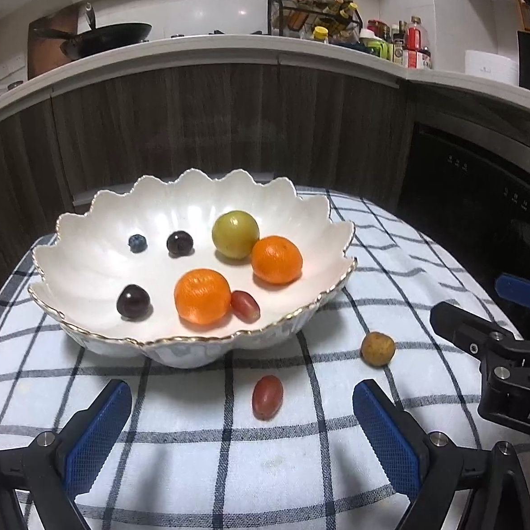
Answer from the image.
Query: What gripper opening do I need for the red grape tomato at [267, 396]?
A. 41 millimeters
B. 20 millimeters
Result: B
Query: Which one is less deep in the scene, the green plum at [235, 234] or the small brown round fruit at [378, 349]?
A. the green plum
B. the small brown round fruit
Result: B
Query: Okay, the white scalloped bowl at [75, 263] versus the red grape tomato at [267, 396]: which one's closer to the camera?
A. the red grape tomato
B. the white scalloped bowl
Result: A
